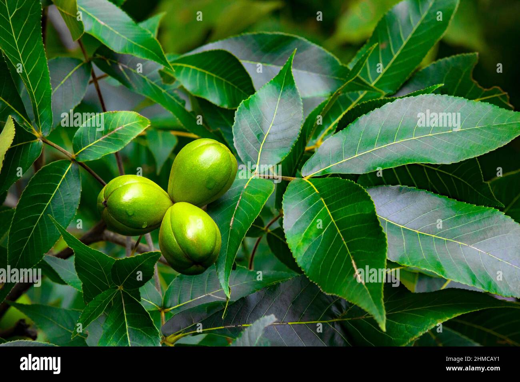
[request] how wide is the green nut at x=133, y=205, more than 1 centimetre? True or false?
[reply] True.
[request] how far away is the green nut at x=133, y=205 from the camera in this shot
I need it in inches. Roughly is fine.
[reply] About 13 inches.
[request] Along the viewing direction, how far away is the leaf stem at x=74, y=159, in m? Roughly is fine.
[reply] About 0.39 metres.
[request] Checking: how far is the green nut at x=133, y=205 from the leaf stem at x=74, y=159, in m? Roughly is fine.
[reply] About 0.07 metres.
